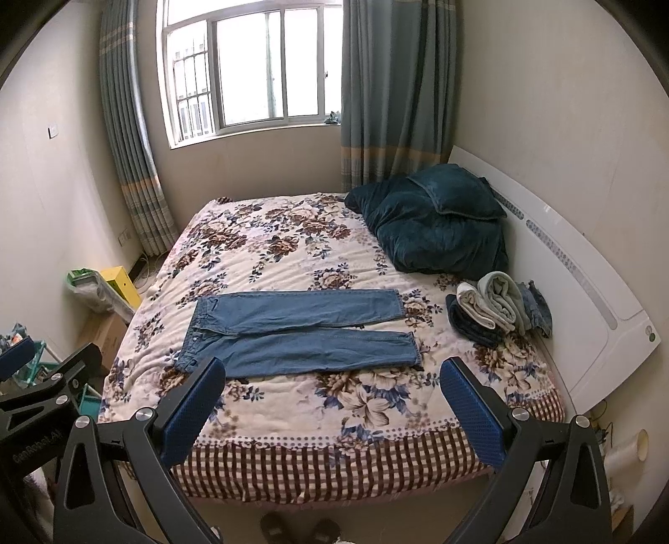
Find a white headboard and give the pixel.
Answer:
[586, 293]

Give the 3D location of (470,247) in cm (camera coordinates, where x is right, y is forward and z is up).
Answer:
(62.2, 105.9, 17.7)

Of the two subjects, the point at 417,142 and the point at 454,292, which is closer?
the point at 454,292

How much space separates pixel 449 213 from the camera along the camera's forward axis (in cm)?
108.7

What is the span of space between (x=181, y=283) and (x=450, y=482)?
4.490 ft

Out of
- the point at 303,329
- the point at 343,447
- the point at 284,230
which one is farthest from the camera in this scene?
the point at 284,230

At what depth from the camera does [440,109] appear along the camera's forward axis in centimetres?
142.6

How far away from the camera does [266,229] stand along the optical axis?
4.673 feet

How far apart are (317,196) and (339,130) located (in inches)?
21.62

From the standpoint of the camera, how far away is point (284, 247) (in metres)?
1.290

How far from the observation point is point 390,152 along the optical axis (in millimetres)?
1728

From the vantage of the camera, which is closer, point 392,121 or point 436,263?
point 436,263

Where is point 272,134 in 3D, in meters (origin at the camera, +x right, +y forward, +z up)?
(-0.465, 1.624, 1.112)

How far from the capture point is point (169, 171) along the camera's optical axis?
166.6 cm

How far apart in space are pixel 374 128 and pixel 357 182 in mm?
447

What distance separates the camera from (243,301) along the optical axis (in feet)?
3.294

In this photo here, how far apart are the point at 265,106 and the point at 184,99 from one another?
738mm

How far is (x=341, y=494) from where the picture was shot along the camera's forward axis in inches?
20.32
